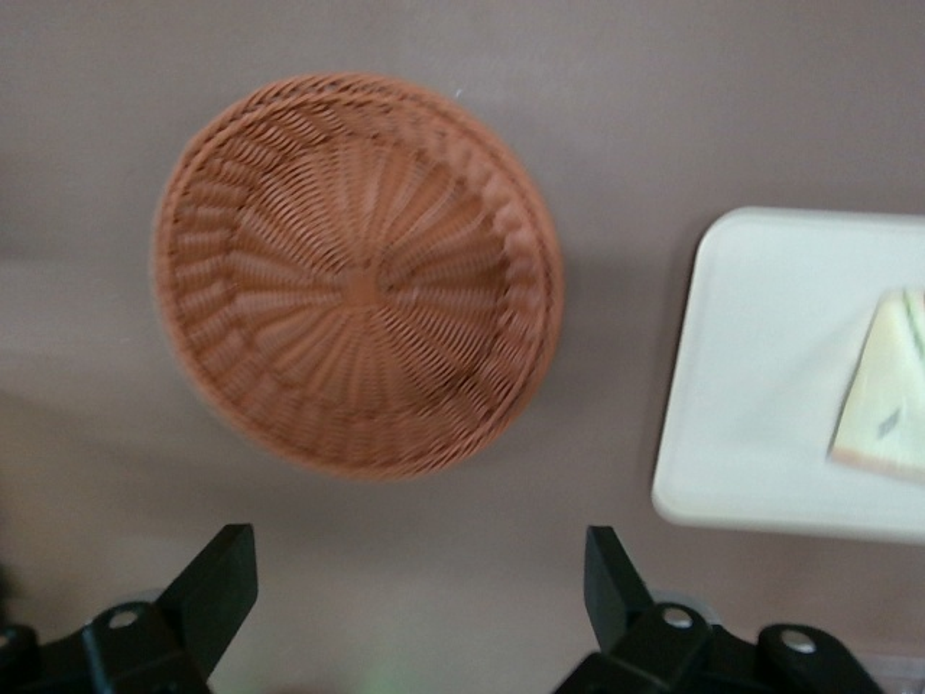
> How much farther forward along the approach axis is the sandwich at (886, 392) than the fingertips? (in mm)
278 millimeters
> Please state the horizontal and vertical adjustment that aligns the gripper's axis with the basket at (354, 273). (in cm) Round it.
7 centimeters to the left; 7 centimeters up
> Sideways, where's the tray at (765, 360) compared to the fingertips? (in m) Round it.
0.25 meters to the right
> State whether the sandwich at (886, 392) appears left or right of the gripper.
right
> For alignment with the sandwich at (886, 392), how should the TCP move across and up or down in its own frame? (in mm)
349 millimeters to the right; 25 millimeters down
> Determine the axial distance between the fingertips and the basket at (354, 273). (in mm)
289 millimeters
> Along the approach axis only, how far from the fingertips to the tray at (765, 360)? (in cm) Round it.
29 centimeters
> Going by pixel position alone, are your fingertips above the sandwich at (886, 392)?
no
